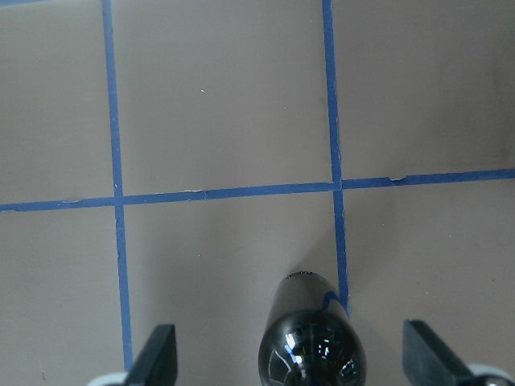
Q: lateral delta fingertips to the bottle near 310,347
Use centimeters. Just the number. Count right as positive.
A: 1.9
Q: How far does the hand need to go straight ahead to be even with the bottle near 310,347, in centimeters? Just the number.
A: 6.8
